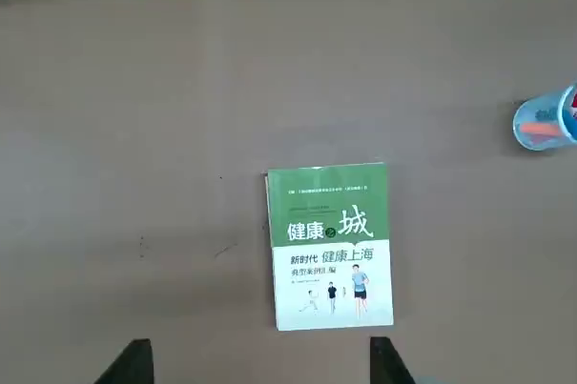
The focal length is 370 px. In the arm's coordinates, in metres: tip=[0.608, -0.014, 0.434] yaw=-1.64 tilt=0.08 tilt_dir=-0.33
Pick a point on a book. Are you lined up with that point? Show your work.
Book: at (328, 222)
Spot straight below the gripper: (274, 237)
Offset right in the picture ≈ 0.080 m
Offset up in the picture ≈ 0.022 m
Picture right, in the arm's axes = (cos(yaw), sin(yaw)) = (cos(-1.64), sin(-1.64)) = (-0.069, -0.998)
Picture up, in the arm's axes = (-sin(yaw), cos(yaw)) = (0.998, -0.069)
Move = offset right × picture right + offset up × picture up = 0.080 × (-0.069, -0.998) + 0.022 × (0.998, -0.069) = (0.016, -0.081) m
New position = tip + move = (0.608, -0.014) + (0.016, -0.081) = (0.624, -0.095) m
Length of the move = √(0.016² + (-0.081)²) = 0.083 m
Lined up (within 0.02 m)? 0.083 ≥ 0.02, so no
